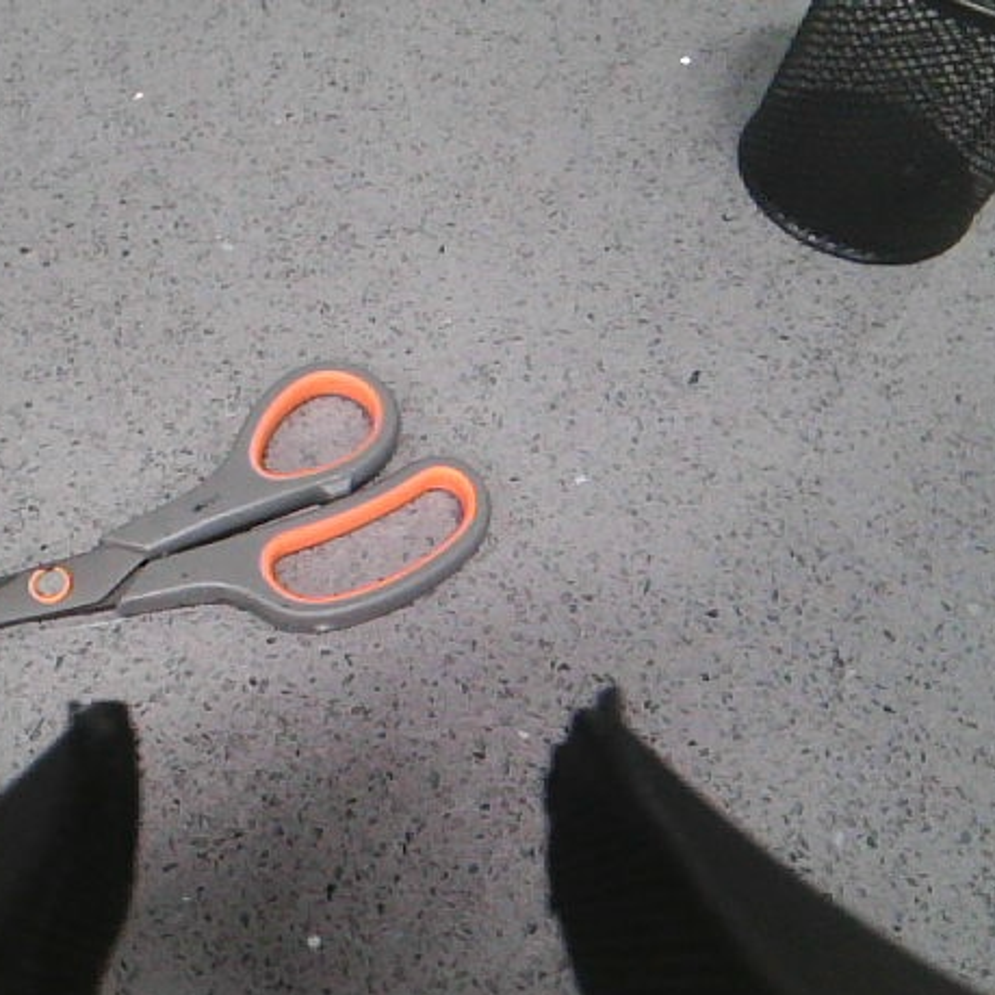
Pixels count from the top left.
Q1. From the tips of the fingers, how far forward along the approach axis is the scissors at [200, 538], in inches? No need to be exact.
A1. The forward offset of the scissors at [200, 538] from the gripper's fingertips along the approach axis is 7 in.

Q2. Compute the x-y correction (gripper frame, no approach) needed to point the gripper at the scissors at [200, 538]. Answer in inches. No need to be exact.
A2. The alignment correction needed for the scissors at [200, 538] in the gripper's own frame is 2 in to the left and 2 in down.

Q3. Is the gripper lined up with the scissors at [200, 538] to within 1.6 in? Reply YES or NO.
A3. NO

